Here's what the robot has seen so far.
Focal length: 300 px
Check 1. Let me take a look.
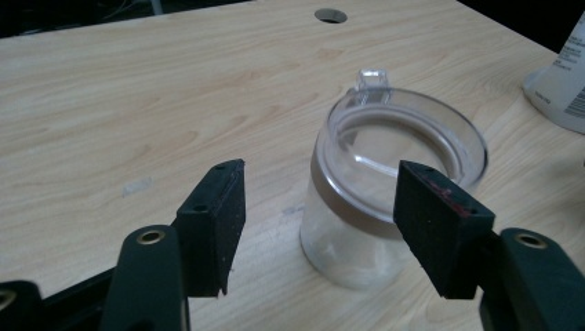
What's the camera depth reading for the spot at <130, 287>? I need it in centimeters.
5.3 cm
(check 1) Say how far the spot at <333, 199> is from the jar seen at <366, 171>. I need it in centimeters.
2.4 cm
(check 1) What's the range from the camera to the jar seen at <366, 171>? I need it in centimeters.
13.4 cm
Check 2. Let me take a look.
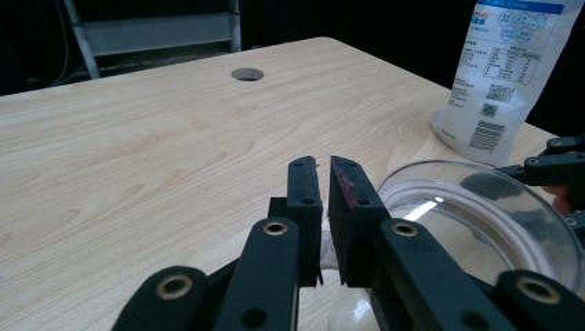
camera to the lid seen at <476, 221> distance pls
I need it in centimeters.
13.4 cm
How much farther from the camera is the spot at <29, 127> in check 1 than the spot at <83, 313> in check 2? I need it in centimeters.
8.4 cm
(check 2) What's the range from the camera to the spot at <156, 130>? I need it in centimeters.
32.7 cm
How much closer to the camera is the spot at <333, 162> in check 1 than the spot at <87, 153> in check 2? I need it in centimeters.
14.1 cm
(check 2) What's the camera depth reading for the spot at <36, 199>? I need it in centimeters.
24.3 cm
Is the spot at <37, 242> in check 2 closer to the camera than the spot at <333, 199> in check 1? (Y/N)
N
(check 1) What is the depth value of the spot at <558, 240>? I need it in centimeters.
23.5 cm
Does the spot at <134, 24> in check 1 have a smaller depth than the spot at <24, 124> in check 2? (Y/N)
N
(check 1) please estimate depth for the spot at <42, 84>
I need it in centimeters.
30.0 cm
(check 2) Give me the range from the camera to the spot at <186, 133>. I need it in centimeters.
32.9 cm
